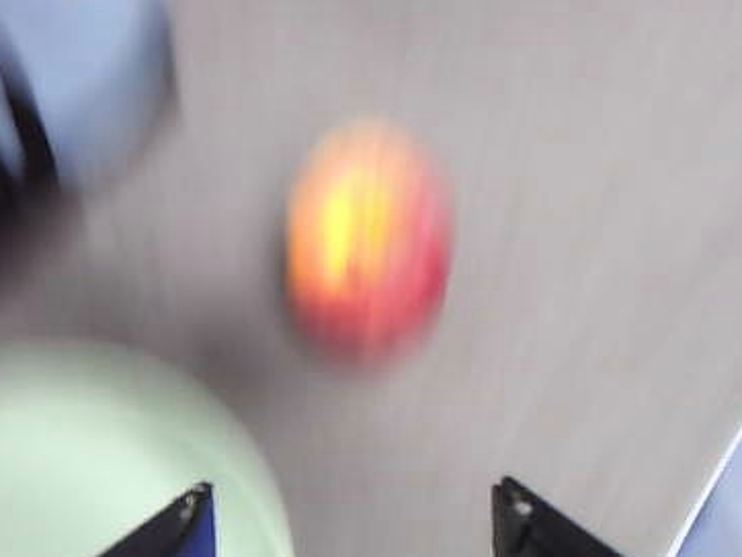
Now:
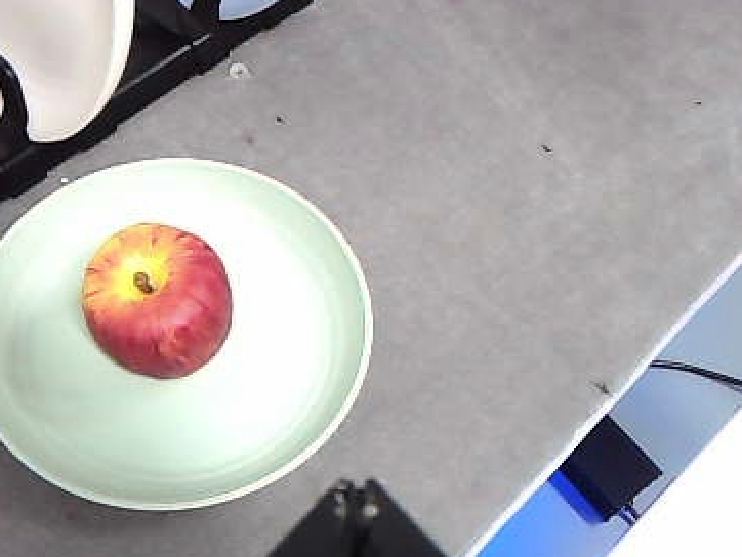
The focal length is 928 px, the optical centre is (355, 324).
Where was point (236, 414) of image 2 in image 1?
out of view
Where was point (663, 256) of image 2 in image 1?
[674, 394]
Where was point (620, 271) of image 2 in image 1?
[621, 424]
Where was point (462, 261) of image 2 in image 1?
[415, 445]
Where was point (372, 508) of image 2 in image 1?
on the gripper
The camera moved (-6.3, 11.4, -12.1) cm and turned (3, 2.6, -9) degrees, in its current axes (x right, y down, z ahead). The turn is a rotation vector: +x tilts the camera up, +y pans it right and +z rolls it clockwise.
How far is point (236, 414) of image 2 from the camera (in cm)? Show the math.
Match in image 1: out of view, so can't triangulate
Estimated depth ≈ 46.9 cm
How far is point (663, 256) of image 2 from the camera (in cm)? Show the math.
Match in image 1: (674, 394)
Lens distortion: small
With the camera's turn undone = (674, 394) rotated by (-3, -2.6, 9) degrees = (611, 487)
Shift in y = 487 − 256 = 231 px
Pixels from centre = 487 − 324 = 163 px
Depth = (focal length × move down − pixels from centre × move ahead) / shift = (928 × 11.4 − 163 × (-12.1)) / 231 = (10579.2 − (-1972.3)) / 231 = 12551.5 / 231 = 54.3 cm
